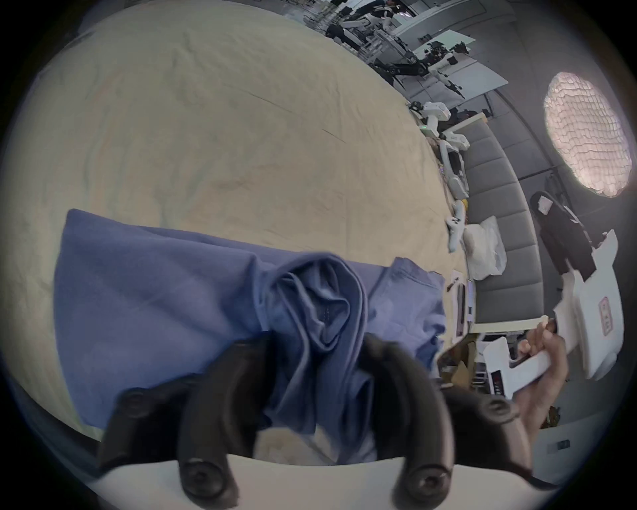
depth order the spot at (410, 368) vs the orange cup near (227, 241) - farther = no orange cup in view
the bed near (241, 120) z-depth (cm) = 15.0
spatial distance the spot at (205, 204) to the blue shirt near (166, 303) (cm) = 7.6
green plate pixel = not found
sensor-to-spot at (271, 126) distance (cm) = 17.0
